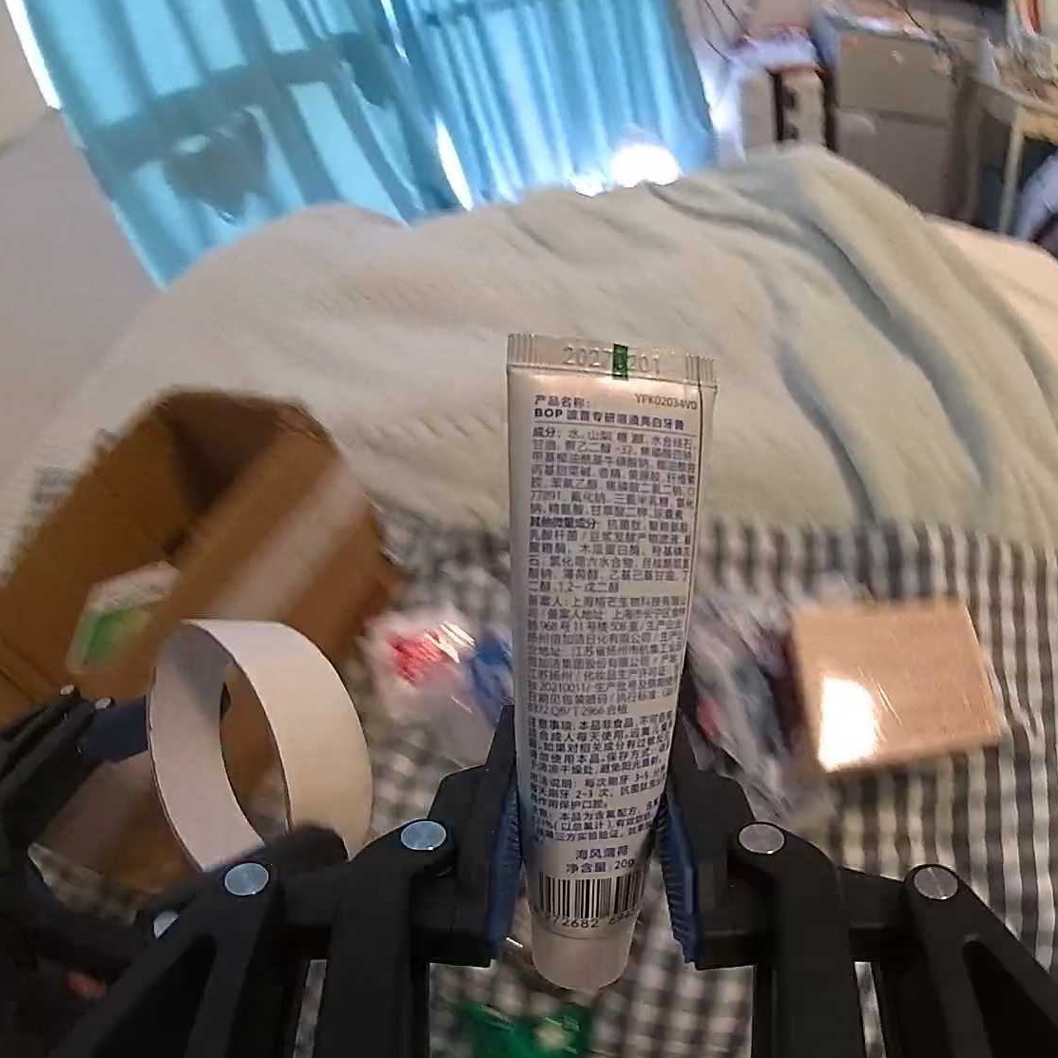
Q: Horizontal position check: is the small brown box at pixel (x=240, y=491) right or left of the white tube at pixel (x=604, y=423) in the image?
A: left
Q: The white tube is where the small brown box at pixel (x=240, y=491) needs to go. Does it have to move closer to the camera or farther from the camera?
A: closer
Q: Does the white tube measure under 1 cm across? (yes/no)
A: no
